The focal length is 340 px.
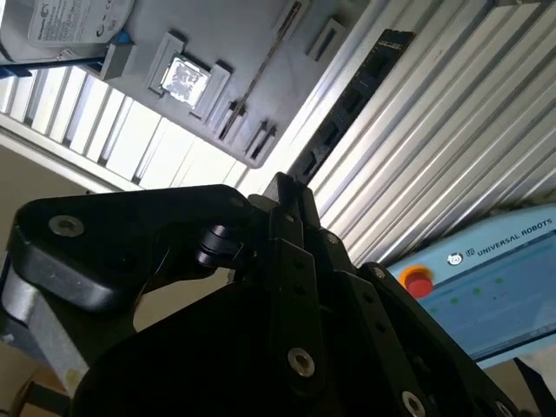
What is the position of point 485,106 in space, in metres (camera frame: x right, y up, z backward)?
(0.207, 0.101, -0.339)

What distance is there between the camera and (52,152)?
372 mm

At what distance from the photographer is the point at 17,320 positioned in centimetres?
7.4

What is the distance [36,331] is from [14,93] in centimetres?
36.9

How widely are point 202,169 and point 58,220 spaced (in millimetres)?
308

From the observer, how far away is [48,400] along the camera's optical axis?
1296 mm

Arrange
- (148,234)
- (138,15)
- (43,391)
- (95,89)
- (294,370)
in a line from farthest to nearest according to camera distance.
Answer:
(43,391), (95,89), (138,15), (148,234), (294,370)

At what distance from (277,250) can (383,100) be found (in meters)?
0.292

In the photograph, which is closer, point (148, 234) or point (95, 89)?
point (148, 234)

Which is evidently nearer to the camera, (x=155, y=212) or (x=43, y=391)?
(x=155, y=212)

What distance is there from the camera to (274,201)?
133 millimetres

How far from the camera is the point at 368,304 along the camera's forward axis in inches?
3.39

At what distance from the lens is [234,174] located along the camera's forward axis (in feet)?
1.234

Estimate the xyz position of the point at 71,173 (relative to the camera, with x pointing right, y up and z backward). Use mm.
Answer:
(-226, 38, -374)

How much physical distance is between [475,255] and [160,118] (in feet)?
1.223

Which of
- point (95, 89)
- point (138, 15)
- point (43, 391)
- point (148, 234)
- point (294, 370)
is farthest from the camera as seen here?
point (43, 391)

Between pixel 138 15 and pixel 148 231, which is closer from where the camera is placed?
pixel 148 231

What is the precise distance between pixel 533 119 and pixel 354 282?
364mm

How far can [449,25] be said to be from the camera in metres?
0.306

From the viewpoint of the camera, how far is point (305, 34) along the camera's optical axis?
30.4cm

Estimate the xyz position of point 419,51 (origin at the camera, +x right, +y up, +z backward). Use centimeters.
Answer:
(13.2, 14.5, -31.6)

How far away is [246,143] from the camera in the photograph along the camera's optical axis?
349mm
